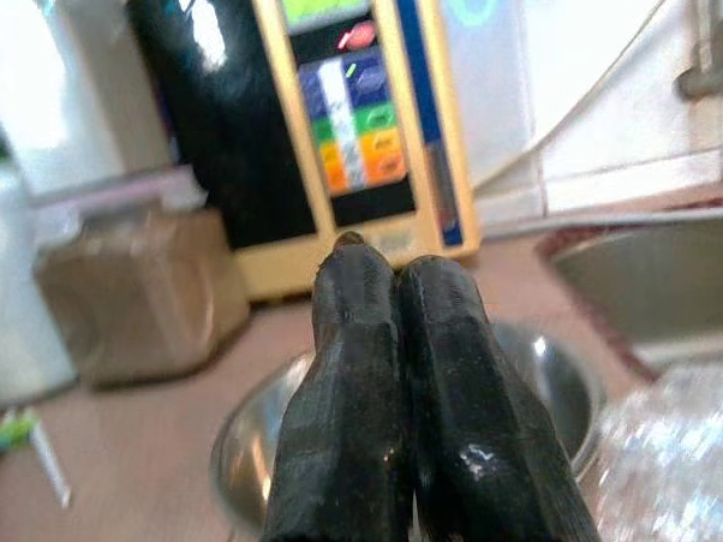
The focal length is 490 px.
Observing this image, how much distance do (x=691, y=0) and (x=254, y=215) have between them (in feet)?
1.542

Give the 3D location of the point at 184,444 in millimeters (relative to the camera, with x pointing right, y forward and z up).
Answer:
(-99, 271, -97)

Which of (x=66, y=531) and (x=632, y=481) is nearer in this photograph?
(x=632, y=481)

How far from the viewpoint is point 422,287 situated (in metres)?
0.084

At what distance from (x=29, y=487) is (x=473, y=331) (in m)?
0.302

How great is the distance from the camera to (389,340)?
0.231ft

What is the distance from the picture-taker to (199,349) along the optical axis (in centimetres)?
34.4

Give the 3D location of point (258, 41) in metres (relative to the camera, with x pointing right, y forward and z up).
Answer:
(-0.079, 0.366, 0.176)

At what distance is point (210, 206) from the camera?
0.402 meters

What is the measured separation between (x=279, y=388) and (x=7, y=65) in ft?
0.906

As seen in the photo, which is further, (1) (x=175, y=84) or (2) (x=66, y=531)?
(1) (x=175, y=84)

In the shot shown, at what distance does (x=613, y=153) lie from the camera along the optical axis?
51.7 centimetres

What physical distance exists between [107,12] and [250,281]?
0.231 meters

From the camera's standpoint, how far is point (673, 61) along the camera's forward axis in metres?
0.486

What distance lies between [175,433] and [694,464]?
0.255 meters

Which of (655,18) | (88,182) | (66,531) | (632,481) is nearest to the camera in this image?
(632,481)

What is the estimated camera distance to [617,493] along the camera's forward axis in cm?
14.2

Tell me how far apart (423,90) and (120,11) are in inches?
9.45

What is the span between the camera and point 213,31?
369mm

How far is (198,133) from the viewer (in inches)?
15.48

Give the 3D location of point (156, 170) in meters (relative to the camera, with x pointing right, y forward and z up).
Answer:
(-0.156, 0.366, 0.077)

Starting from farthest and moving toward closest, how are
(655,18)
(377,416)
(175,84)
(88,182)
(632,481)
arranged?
(655,18), (175,84), (88,182), (632,481), (377,416)

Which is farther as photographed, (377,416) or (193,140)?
(193,140)
